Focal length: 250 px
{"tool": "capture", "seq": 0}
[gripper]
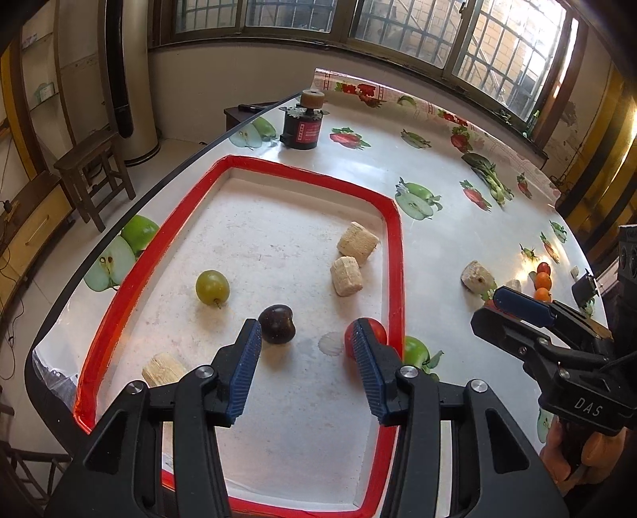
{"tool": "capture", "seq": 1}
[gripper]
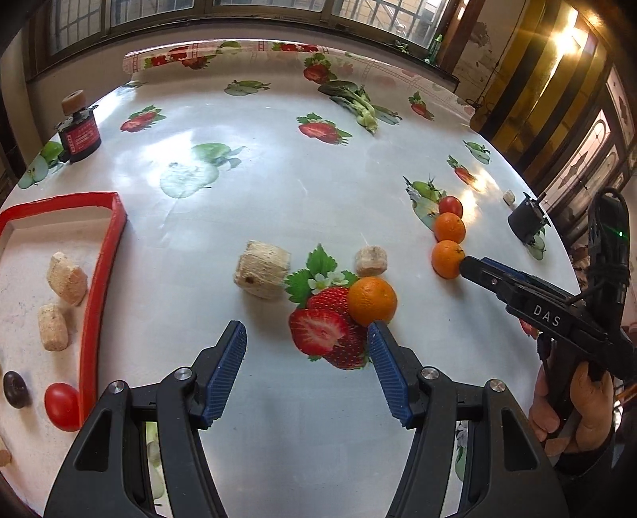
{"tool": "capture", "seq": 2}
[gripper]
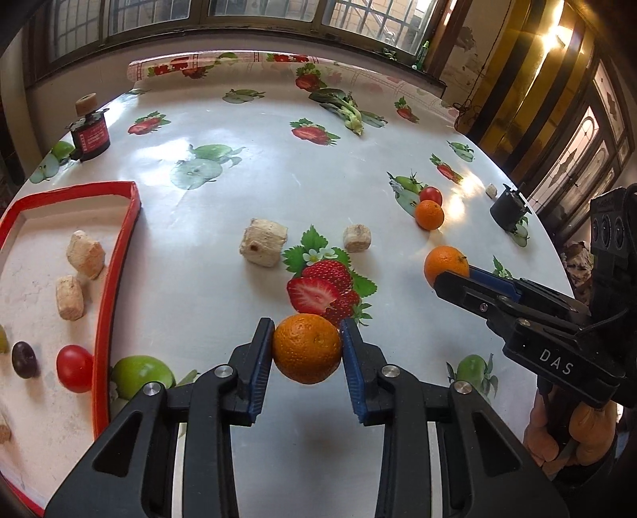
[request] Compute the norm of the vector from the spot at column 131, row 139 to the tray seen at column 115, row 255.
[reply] 24.5 centimeters
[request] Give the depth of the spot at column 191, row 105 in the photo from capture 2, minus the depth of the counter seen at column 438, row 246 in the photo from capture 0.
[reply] 6.7 centimeters
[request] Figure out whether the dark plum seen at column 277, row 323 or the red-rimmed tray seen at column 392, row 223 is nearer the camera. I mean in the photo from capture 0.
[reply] the dark plum
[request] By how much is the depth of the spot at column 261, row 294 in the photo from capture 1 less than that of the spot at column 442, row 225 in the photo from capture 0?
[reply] 15.1 centimeters
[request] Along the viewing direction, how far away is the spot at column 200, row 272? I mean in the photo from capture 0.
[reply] 19.6 centimeters
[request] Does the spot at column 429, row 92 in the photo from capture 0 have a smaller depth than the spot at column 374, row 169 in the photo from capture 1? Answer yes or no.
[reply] no
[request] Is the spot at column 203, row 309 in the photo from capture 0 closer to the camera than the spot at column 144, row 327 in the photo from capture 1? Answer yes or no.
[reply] no
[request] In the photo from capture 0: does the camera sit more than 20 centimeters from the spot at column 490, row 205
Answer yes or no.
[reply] yes
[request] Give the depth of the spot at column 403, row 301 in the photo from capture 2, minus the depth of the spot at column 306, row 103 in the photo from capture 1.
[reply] -14.9 centimeters
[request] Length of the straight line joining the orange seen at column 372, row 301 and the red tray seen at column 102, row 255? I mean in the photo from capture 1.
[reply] 18.1 centimeters
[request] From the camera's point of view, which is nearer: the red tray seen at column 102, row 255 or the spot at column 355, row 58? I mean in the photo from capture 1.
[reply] the red tray seen at column 102, row 255
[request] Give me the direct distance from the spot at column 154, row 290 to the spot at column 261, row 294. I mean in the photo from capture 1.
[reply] 7.8 centimeters
